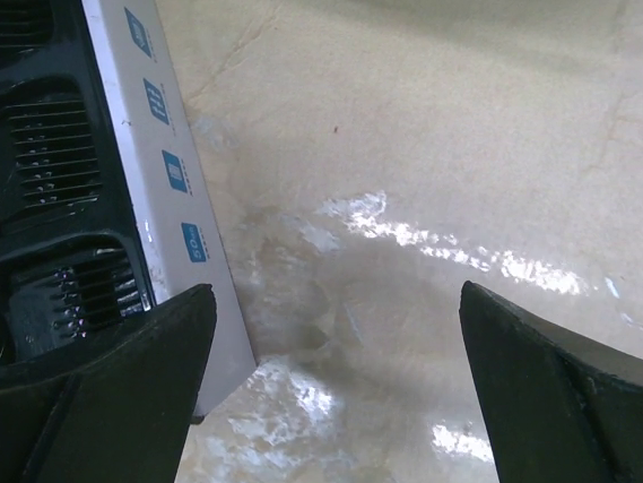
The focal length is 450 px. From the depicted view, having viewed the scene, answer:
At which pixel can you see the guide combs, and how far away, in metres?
(45, 160), 0.153 metres

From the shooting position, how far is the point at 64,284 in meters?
0.149

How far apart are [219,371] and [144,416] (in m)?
0.067

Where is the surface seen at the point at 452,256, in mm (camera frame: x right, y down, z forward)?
(58, 6, 196)

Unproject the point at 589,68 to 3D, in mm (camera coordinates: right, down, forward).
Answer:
(120, -78, 193)

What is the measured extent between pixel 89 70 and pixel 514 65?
6.83 inches

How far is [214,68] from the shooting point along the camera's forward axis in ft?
0.691

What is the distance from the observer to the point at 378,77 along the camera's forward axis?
20.2 centimetres

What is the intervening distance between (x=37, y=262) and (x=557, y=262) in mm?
203

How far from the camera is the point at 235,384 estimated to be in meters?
0.179

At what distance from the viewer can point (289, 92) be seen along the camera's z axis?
8.12 inches

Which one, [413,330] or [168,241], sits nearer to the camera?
[168,241]

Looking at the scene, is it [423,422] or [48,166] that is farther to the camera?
[423,422]

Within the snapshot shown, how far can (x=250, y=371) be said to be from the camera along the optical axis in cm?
19.7

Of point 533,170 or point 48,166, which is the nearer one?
point 48,166

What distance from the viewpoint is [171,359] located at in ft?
0.380

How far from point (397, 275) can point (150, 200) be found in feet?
0.350

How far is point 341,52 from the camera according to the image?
0.671 ft
